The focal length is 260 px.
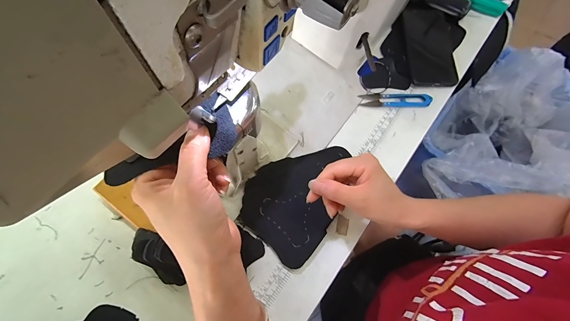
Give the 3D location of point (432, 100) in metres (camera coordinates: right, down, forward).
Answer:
(0.247, -0.100, 0.442)

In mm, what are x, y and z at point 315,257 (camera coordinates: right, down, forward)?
(43, 134, 366)

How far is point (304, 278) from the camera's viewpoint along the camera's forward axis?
0.355m

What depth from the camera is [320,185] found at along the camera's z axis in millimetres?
288

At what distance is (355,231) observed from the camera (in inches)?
14.63

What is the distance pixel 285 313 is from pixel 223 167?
21.8cm

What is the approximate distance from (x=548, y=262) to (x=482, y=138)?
425 mm

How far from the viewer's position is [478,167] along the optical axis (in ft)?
1.699

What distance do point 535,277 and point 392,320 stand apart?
0.141m

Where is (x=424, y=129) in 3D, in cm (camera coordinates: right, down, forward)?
(22.8, -5.0, 43.1)

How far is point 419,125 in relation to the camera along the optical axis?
43.4 cm

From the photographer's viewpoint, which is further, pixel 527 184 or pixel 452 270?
pixel 527 184

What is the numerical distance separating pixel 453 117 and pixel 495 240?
47.1cm

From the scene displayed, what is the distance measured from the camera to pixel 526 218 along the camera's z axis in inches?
12.39

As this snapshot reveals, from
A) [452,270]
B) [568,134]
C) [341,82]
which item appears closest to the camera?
[452,270]

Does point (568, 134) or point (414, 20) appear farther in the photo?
point (568, 134)

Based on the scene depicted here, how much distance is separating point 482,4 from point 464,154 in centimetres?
29.6

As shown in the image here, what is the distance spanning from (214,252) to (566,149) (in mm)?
745

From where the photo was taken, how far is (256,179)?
38.7cm

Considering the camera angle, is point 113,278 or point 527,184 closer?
point 113,278

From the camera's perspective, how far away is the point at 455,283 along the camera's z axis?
0.824 ft

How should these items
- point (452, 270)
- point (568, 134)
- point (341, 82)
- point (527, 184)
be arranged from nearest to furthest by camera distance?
point (452, 270), point (341, 82), point (527, 184), point (568, 134)

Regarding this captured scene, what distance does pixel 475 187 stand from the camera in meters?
0.561
